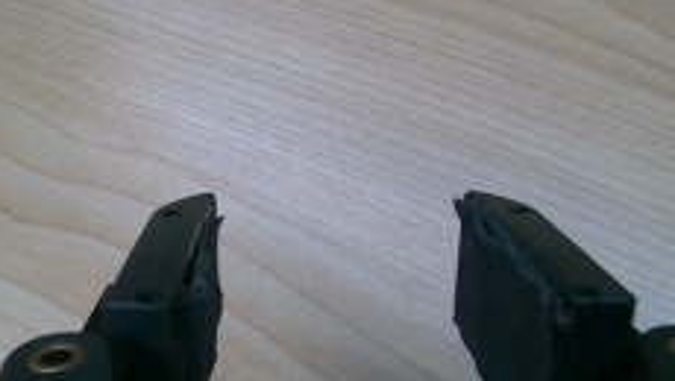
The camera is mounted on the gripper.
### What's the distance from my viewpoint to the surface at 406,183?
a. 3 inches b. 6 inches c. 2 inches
b

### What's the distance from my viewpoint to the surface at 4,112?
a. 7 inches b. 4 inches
a

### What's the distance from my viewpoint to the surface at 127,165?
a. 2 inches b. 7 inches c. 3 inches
b

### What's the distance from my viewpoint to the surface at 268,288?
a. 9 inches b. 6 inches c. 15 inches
b

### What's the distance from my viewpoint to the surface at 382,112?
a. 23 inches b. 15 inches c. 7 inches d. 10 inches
c

